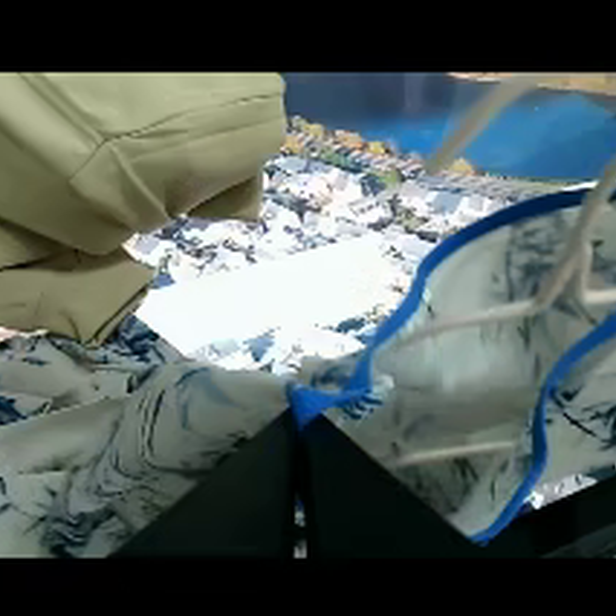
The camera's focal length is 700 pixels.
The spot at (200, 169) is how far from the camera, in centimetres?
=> About 54.9 centimetres.
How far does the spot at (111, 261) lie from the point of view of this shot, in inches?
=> Depth: 22.4 inches.
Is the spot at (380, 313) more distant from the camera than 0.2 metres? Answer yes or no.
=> Yes.
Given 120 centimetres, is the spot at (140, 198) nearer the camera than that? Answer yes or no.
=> Yes.
